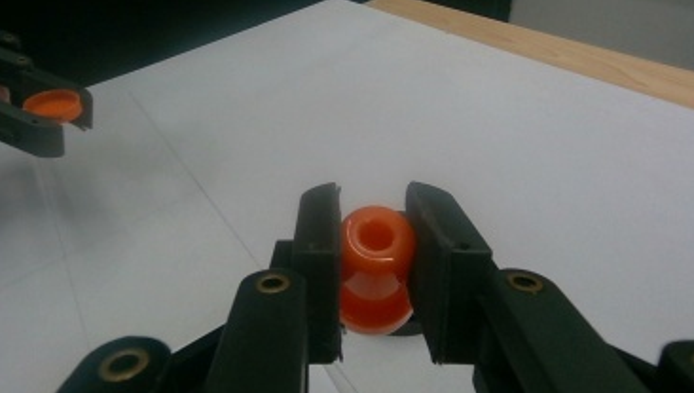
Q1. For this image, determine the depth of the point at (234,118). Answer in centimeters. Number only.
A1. 34.9

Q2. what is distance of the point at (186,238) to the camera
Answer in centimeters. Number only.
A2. 25.2

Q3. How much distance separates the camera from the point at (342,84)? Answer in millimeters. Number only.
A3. 371

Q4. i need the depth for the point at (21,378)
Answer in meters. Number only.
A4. 0.194

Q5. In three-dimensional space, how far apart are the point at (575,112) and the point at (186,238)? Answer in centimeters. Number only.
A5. 28.5

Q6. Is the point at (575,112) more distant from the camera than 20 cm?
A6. yep

